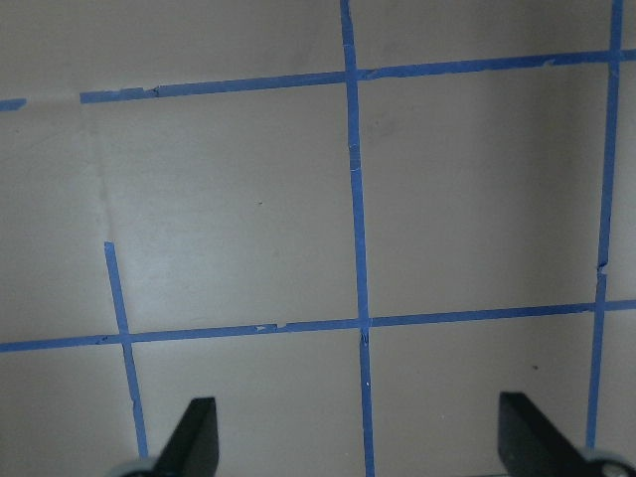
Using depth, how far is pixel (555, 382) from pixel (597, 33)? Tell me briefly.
Around 34.7 cm.

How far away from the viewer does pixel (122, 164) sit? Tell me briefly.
43.7 cm from the camera.

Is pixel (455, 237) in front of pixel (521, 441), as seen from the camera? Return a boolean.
false

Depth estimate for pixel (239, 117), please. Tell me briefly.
42.7 cm from the camera.

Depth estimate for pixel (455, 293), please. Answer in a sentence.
It's roughly 46.9 cm from the lens.

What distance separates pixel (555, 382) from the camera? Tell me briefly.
Around 49.2 cm.

